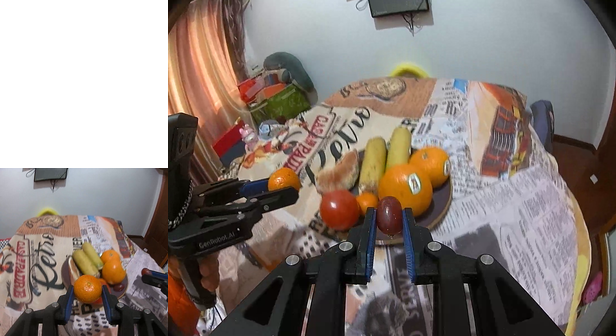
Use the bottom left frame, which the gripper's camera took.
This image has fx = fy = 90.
- Find the true width of the small orange mandarin @ [87, 288]. Answer in mm. Digits only.
= 35
- How far is the small dark red fruit @ [118, 287] from the small orange mandarin @ [87, 288]? Answer in mm. Digits only.
= 150
- Need depth of the small dark red fruit @ [118, 287] from the camera. Answer in mm. Digits only.
= 225
- How much distance separates the camera from the brown plate @ [64, 270]? Answer in mm. Digits only.
= 241
- If I'm looking through this camera, how far away is the small orange mandarin @ [87, 288]? Answer in mm. Digits only.
= 103
